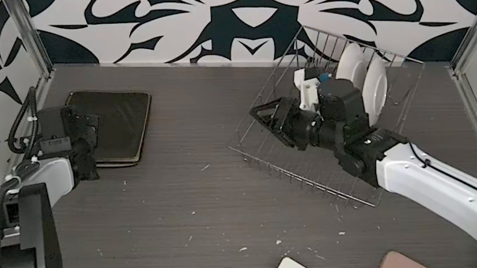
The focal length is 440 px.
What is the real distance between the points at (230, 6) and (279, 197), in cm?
51.1
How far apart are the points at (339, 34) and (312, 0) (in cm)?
12.5
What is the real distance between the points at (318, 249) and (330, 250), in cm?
2.6
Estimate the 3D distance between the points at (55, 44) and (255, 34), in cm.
56.6
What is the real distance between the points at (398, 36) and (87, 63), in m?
0.887
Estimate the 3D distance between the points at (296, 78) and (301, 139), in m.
0.125
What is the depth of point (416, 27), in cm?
119.7
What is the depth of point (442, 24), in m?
1.200
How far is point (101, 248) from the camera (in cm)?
90.2
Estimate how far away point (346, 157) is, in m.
0.655
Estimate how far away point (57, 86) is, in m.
1.228
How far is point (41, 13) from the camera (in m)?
1.160
